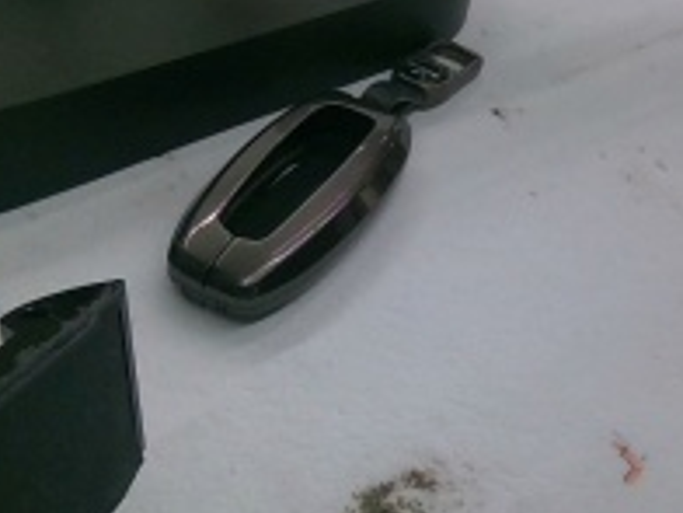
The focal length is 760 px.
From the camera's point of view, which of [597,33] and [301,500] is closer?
[301,500]

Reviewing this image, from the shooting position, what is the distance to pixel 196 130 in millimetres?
234

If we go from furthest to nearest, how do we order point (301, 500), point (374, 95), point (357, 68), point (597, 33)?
point (597, 33) > point (357, 68) > point (374, 95) > point (301, 500)

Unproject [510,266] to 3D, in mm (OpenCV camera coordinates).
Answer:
(48, 3, 211)

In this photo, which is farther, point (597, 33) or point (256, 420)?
point (597, 33)

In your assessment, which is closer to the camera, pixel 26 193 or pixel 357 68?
pixel 26 193

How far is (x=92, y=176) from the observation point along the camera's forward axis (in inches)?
8.58

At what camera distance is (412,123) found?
0.26 metres

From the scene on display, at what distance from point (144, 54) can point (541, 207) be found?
0.14 m

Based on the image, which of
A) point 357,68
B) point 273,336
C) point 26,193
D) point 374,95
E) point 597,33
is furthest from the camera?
point 597,33

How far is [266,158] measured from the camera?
0.21 metres

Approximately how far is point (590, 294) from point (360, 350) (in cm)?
6.9

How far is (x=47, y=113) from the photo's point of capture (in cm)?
19.8

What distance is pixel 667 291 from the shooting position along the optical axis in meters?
0.21

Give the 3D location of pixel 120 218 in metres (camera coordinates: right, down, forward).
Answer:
(-0.059, -0.010, 0.209)

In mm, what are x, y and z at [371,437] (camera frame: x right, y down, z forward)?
(7, 41, 169)

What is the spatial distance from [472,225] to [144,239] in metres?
0.09

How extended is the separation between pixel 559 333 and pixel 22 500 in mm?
151

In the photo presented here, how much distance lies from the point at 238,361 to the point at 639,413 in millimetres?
98

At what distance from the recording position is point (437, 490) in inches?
6.32

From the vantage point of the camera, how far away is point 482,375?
7.22 inches

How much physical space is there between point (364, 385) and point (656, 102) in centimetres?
18.2

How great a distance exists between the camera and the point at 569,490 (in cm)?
16.3
